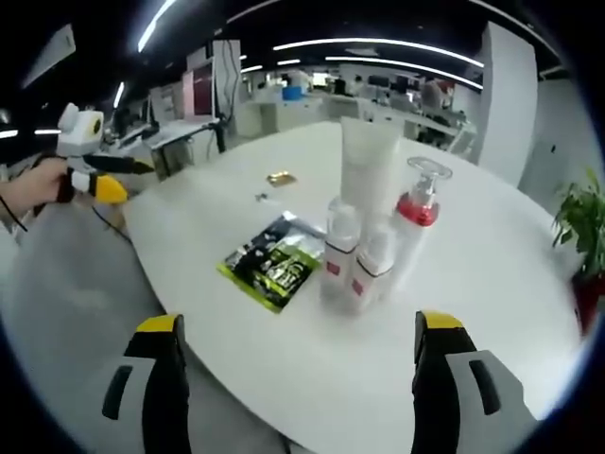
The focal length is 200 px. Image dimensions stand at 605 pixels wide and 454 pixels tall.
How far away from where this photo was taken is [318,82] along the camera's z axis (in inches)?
147.84

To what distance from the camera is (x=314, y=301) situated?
23.1 centimetres

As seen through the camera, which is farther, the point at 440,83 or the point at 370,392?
the point at 440,83

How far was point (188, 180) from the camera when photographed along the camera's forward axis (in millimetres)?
518

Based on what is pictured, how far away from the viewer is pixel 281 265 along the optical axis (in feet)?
0.89

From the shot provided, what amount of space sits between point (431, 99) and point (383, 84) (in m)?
1.20

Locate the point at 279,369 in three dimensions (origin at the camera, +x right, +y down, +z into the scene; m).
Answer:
(-0.020, 0.143, 0.166)

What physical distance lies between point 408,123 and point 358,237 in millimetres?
2551

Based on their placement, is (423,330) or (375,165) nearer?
(423,330)

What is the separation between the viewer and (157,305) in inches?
8.48

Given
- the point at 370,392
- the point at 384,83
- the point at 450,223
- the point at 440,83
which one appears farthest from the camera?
the point at 384,83

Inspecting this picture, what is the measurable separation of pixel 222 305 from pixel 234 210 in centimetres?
20.8

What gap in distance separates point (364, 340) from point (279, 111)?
10.421 feet

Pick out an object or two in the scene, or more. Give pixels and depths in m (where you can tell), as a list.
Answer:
- tall white tube (367, 175): 0.179 m
- red collar (418, 210): 0.151 m
- white round table (473, 313)

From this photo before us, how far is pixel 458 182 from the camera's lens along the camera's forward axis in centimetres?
50.6

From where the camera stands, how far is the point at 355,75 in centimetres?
342.1

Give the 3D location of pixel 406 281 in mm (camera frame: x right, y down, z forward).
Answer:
(150, 74, 244)

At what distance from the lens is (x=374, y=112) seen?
1986 mm
